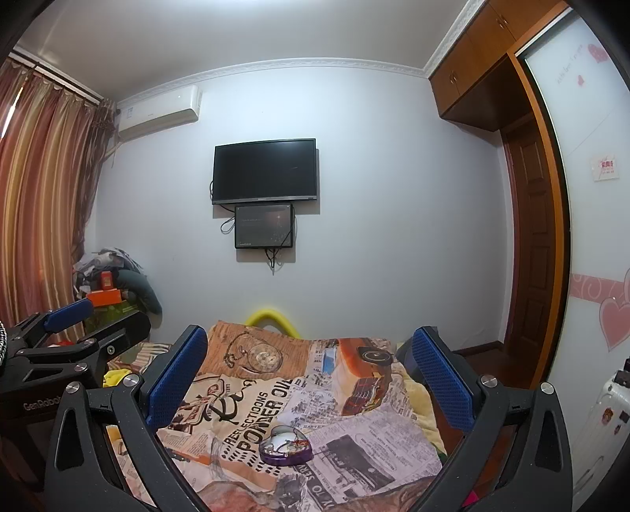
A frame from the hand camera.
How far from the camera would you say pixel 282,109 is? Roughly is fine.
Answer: 1.6 m
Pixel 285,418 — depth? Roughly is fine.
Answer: 0.5 m
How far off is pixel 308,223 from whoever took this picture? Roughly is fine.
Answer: 1.6 m
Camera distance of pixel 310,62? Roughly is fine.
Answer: 1.6 m
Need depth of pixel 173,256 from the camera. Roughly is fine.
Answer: 1.7 m
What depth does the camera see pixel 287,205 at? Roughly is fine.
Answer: 1.6 m
